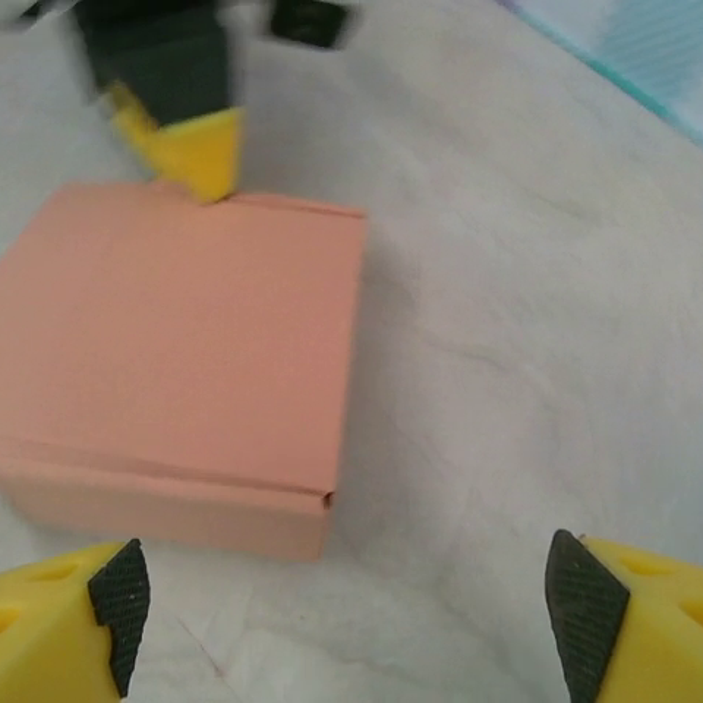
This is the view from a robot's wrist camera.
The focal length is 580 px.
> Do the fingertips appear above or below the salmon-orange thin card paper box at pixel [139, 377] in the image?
Below
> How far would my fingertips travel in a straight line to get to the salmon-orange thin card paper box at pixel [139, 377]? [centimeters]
Approximately 12.3 centimeters
